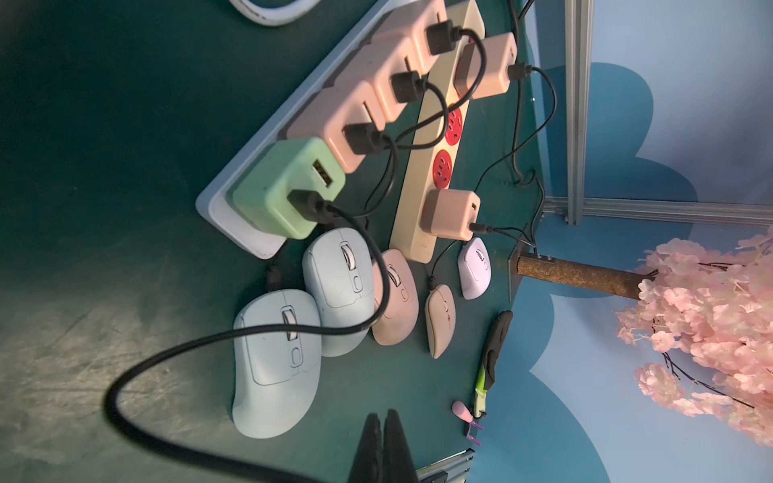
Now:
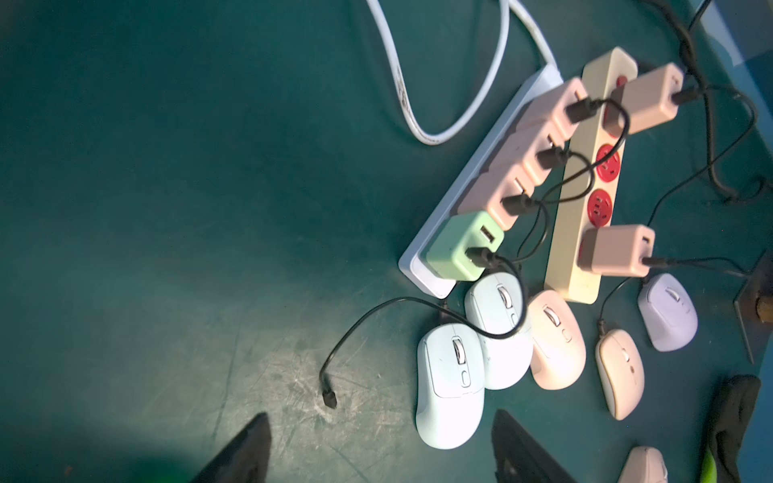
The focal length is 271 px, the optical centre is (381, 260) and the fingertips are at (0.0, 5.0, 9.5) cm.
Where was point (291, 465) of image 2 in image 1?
out of view
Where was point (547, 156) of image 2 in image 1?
[403, 82]
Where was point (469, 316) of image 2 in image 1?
[306, 280]
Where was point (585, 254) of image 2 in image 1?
[427, 216]
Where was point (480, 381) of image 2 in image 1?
[316, 356]
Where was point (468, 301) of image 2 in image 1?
[305, 262]
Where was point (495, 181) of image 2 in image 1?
[339, 99]
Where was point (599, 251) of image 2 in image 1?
[438, 213]
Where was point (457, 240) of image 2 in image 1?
[275, 176]
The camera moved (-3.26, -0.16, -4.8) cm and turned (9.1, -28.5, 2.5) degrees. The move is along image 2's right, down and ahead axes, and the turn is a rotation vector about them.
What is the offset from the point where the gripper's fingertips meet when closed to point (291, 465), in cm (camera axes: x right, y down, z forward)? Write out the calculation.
In image 1: out of view, so can't triangulate
Depth ≈ 20.9 cm
Right of the camera ≈ -6.9 cm
Down from the camera ≈ 14.7 cm
Offset = (right, down, depth) - fingertips = (-6.9, 14.7, 20.9) - (0.0, 5.0, 9.5) = (-6.9, 9.7, 11.4) cm
Is that point where the fingertips would close? no
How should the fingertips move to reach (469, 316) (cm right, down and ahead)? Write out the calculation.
In image 1: (306, 280)
Lens distortion: small
With the camera's turn undone = (306, 280) rotated by (-9.1, 28.5, -2.5) degrees = (446, 325)
Parallax in x = 446 - 469 = -23 px
Pixels from centre = 446 - 381 = 65 px
Depth = (focal length · move right - pixels from centre · move ahead) / parallax = (271 · (-3.26) - 65 · (-4.8)) / (-23) = (-883.46 - (-312)) / (-23) = -571.46 / (-23) = 24.8 cm
Right of the camera ≈ 8.0 cm
Down from the camera ≈ 4.7 cm
Offset = (right, down, depth) - fingertips = (8.0, 4.7, 24.8) - (0.0, 5.0, 9.5) = (8.0, -0.3, 15.3) cm
Is that point where the fingertips would close? no
